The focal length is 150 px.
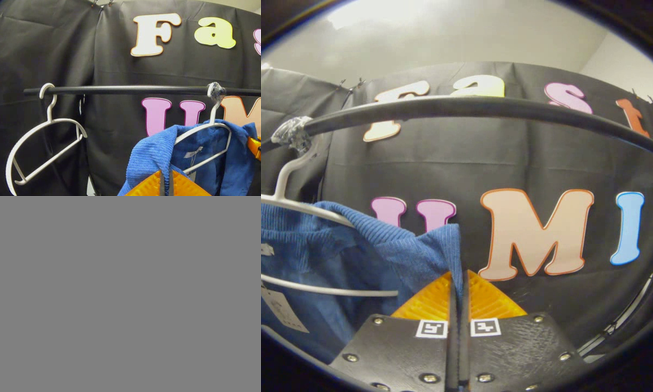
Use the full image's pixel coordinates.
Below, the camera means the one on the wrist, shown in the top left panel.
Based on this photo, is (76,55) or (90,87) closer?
(90,87)

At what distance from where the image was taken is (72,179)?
610 mm

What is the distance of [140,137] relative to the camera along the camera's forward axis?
708mm

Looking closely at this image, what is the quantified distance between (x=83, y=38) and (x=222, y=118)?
886 millimetres

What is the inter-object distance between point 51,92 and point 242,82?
2.470 ft

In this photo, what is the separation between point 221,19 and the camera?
0.543 metres

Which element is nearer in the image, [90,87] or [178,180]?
[178,180]

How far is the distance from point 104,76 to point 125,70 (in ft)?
0.394

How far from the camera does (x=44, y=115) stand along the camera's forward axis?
0.517m

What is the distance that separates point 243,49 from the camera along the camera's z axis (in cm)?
52.1

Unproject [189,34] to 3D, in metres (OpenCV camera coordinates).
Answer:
(0.274, -0.376, 0.608)

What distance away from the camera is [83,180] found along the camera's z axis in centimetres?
69.7

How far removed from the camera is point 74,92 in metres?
0.255

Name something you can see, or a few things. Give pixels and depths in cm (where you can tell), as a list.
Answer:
- blue sweater (152, 157)
- white hanger (208, 139)
- black cloth wall (28, 55)
- long black rail (157, 89): 23.6 cm

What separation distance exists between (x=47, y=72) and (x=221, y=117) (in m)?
0.854

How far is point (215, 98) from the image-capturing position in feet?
0.735

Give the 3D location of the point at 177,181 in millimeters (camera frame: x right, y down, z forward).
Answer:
(38, 84, 100)

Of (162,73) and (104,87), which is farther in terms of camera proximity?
(162,73)
